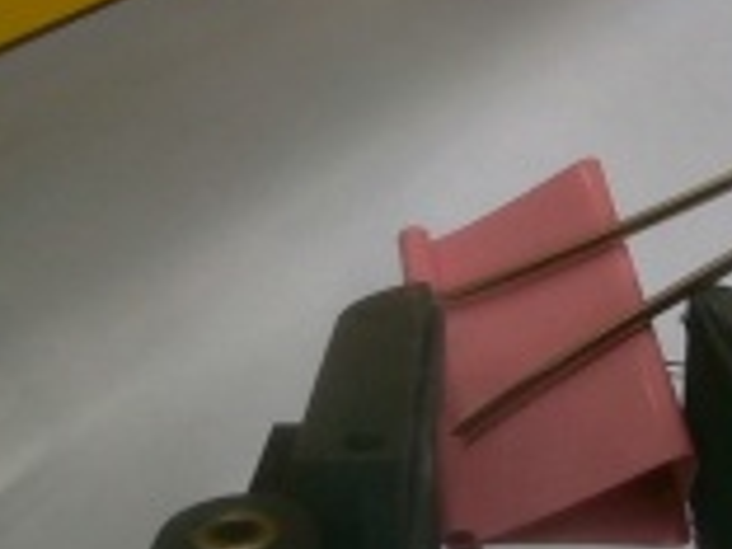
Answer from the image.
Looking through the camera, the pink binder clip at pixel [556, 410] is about 9.5 cm away.
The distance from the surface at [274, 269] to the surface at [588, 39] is 10.9 cm.
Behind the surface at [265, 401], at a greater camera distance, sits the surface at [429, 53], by 5.8 cm.
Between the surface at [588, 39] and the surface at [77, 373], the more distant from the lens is the surface at [588, 39].
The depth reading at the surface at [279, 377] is 19.0 cm.
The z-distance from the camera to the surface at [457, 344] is 10.6 cm.
